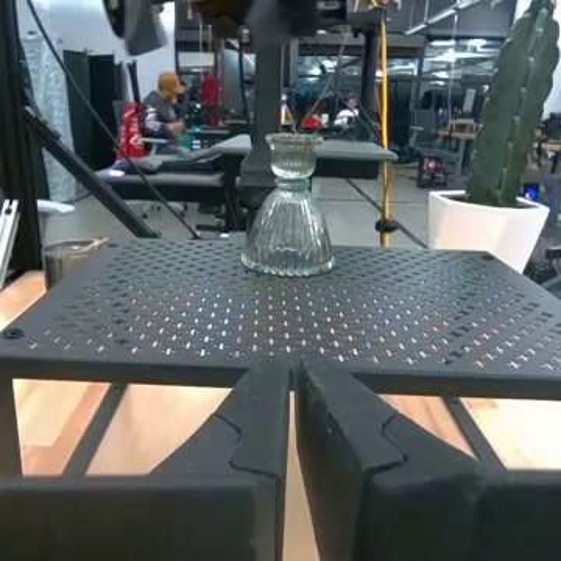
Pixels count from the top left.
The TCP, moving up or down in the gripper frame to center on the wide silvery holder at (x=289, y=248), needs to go 4 centimetres down.
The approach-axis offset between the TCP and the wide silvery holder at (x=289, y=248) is 24 centimetres.
